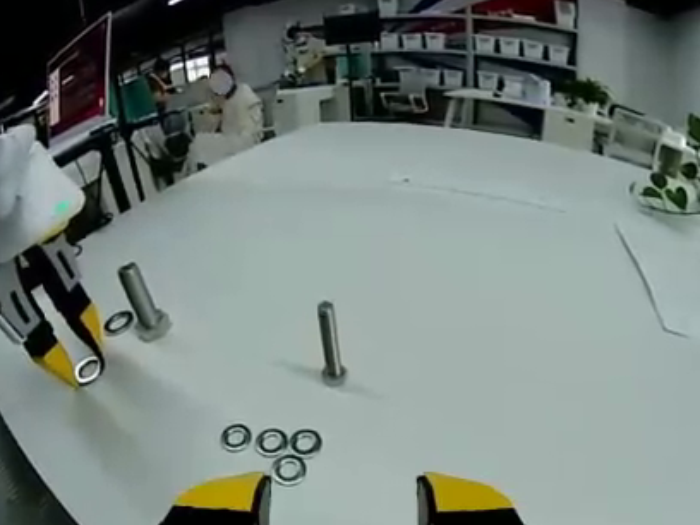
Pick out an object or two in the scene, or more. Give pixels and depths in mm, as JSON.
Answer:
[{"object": "table", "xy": [529, 304], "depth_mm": 289}]

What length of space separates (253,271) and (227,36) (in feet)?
20.008

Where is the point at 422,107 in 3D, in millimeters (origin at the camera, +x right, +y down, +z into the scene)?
(1025, -2200, 4699)

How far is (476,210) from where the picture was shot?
46.5cm

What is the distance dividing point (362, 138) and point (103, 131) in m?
0.618

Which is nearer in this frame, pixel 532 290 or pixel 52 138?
pixel 532 290

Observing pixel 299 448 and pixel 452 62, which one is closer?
pixel 299 448

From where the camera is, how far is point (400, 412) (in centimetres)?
20.6

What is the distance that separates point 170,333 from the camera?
28.5 cm

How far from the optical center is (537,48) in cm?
381.1

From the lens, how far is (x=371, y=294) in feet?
1.030

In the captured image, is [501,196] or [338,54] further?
[338,54]

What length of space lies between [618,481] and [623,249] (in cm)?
33.5

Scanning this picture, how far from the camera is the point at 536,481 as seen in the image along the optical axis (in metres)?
0.154

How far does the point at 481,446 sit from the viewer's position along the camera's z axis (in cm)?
17.9

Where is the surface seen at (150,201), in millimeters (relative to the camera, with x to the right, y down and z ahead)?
(-392, -134, 639)

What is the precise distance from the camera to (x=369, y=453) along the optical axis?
0.182 metres

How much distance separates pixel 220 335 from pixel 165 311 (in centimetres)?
8.0
